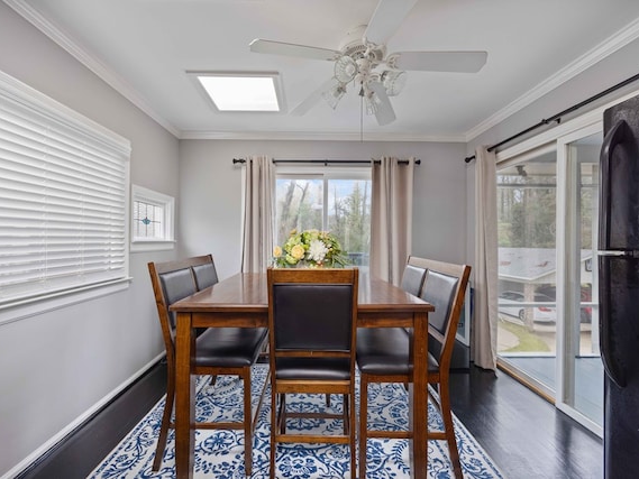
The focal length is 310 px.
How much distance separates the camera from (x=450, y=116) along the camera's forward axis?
121 inches

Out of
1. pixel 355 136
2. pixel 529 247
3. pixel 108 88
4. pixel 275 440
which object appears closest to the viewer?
pixel 275 440

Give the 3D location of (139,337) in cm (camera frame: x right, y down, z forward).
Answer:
(-159, 86, 268)

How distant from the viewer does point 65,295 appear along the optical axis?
6.01 ft

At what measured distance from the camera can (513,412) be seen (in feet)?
7.37

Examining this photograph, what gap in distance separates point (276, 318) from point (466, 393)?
6.55ft

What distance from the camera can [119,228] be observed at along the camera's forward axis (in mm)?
2416

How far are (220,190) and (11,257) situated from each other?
7.21 feet

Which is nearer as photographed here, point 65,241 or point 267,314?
point 267,314

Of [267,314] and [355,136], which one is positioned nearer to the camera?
[267,314]

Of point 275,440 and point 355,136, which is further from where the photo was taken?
point 355,136

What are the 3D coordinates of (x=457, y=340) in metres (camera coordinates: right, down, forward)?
(1.40, 1.03, 3.16)

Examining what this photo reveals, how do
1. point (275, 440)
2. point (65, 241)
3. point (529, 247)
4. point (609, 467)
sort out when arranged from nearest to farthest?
point (609, 467)
point (275, 440)
point (65, 241)
point (529, 247)

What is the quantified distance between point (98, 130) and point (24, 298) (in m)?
1.21

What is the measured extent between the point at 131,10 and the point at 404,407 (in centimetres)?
303

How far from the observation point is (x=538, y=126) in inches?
96.0

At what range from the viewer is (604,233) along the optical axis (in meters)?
1.10

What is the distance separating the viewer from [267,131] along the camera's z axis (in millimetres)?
3502

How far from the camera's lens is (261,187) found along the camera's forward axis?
3.45m

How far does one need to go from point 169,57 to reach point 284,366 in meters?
2.13

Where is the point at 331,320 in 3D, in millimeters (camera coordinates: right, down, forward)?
(54, 362, 1378)

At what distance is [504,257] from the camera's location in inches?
123

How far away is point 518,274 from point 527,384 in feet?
3.26
